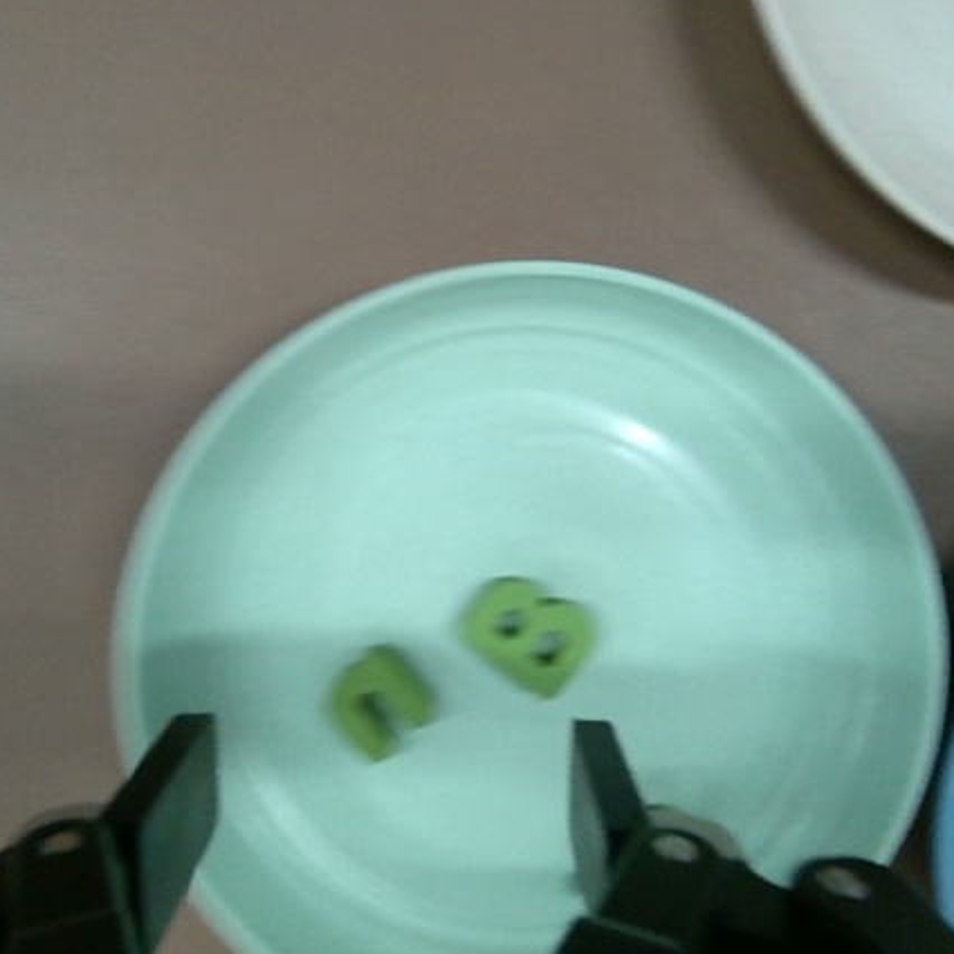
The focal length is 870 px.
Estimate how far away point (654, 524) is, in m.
0.229
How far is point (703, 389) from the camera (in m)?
0.218
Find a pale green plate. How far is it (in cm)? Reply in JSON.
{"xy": [665, 443], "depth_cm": 22.6}
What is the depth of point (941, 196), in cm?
21.3
